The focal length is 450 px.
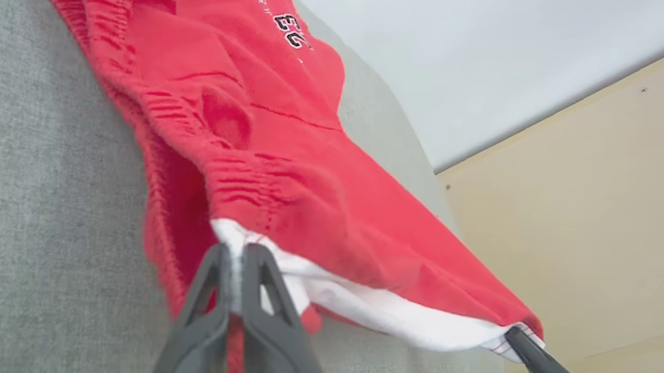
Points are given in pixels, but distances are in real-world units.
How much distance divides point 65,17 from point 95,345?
13.6cm

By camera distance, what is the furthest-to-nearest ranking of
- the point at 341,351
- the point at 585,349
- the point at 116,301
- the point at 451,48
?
the point at 585,349, the point at 451,48, the point at 341,351, the point at 116,301

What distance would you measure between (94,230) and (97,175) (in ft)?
0.078

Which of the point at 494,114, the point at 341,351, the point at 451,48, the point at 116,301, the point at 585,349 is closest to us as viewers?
the point at 116,301

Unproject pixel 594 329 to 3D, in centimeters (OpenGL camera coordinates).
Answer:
(55.3, -30.8, -102.4)

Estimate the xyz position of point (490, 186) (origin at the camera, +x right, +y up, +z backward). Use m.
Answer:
(0.382, -0.005, -1.195)

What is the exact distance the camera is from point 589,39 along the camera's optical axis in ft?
3.403

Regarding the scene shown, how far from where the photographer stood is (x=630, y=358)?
0.987 m

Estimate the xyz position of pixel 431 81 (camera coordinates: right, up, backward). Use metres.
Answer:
(0.191, 0.203, -0.962)

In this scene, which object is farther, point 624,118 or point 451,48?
point 624,118

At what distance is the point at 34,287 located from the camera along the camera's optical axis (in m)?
0.120

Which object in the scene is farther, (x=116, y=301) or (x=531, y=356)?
(x=531, y=356)

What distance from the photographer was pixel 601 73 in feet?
3.806

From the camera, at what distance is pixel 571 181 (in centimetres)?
111.8

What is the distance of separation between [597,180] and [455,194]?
0.290 metres

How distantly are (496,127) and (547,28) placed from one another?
0.285m

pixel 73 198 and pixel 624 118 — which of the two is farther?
pixel 624 118

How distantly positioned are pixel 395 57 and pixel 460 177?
475 mm

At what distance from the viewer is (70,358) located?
0.393 ft

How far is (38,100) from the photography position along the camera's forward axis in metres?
0.149

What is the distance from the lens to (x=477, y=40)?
3.002 feet

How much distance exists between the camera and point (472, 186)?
3.984 feet

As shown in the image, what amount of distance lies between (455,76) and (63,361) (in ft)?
3.138
